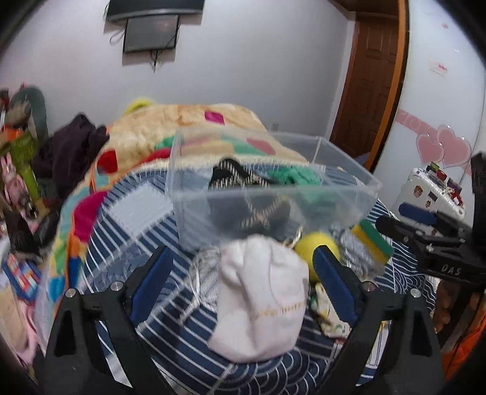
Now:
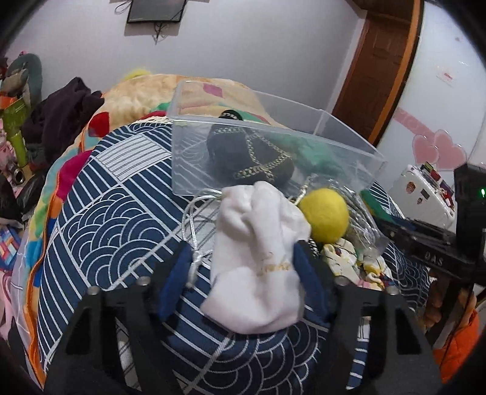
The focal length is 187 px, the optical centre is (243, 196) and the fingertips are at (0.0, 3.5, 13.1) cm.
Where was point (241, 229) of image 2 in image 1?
[236, 282]
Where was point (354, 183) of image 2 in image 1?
[352, 211]
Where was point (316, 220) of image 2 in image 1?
[311, 260]
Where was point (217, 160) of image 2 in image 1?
[218, 214]
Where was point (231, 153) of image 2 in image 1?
[230, 207]
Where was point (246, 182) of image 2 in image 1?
[243, 233]
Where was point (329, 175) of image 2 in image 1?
[327, 208]
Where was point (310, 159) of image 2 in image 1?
[307, 197]
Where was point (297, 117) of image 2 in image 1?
[296, 145]
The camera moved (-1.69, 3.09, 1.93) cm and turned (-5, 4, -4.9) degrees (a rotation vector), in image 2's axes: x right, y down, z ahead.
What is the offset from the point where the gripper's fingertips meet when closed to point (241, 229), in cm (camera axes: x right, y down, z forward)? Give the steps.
In image 1: (236, 282)
Lens distortion: too large to triangulate
Estimated depth ≈ 11.3 cm
Right of the camera = (x − centre x) × depth / focal length = (241 − 243) × 11.3 / 187 = -0.1 cm
Down from the camera = (y − centre y) × depth / focal length = (229 − 196) × 11.3 / 187 = 2.0 cm
Offset = (right, down, depth) − fingertips = (-0.1, 2.0, 11.3) − (0.0, 3.5, 13.1) = (-0.1, -1.5, -1.8) cm
If I closed now, would that point be between the fingertips? no
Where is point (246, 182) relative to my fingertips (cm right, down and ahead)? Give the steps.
In image 1: (243, 233)
Lens distortion: small
Corrected for the turn = (243, 233) rotated by (5, -4, 4.9) degrees = (228, 216)
Parallax in y = 216 − 182 = 34 px
Pixels from centre = 216 − 196 = 20 px
Depth = (focal length × move down − pixels from centre × move ahead) / parallax = (187 × 3.09 − 20 × 1.93) / 34 = (577.83 − 38.6) / 34 = 539.23 / 34 = 15.9 cm
Right of the camera = (x − centre x) × depth / focal length = (246 − 243) × 15.9 / 187 = 0.3 cm
Down from the camera = (y − centre y) × depth / focal length = (182 − 196) × 15.9 / 187 = -1.2 cm
Offset = (right, down, depth) − fingertips = (0.3, -1.2, 15.9) − (0.0, 3.5, 13.1) = (0.3, -4.7, 2.8) cm
If I closed now, would that point be between the fingertips? no
